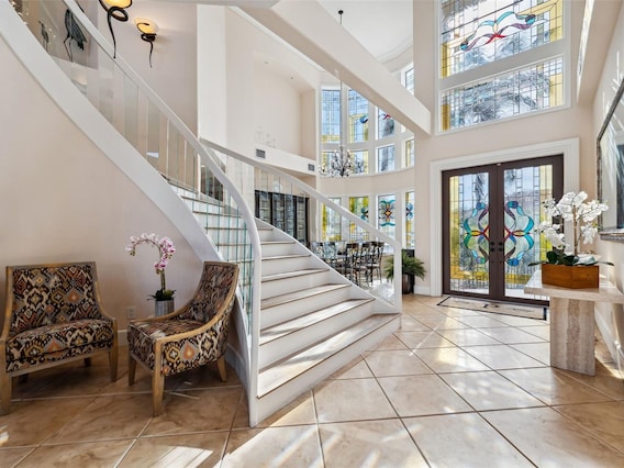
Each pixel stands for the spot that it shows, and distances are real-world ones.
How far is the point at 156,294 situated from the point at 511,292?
524cm

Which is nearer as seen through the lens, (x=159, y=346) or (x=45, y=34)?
(x=159, y=346)

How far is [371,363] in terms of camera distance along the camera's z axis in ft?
9.91

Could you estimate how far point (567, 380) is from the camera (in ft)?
8.48

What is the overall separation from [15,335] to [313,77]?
967 centimetres

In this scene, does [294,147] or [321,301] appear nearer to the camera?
[321,301]

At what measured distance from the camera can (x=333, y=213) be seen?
982 centimetres

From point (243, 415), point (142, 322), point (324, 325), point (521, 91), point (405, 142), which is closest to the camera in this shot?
point (243, 415)

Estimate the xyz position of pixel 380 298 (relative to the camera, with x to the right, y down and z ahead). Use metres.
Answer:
(0.90, 0.84, 4.15)

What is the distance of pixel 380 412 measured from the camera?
2.19m

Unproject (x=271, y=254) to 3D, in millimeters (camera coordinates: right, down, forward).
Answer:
(-521, 264, 4133)

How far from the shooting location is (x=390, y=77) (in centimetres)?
470

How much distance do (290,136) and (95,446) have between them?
30.0 ft

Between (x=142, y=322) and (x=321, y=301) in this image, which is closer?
(x=142, y=322)

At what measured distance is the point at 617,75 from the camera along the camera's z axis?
2.77 meters

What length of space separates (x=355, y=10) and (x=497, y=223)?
6.07 metres

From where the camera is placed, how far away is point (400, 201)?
9526 millimetres

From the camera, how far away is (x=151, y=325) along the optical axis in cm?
257

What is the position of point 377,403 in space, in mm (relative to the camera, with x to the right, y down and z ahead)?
(476, 1235, 2302)

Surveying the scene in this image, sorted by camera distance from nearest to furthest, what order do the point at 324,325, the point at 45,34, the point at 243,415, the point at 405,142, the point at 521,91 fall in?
the point at 243,415 < the point at 324,325 < the point at 45,34 < the point at 521,91 < the point at 405,142

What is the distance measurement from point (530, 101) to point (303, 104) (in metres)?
6.74

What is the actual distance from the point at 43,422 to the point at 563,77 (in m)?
7.10

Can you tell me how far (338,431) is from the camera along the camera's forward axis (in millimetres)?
1991
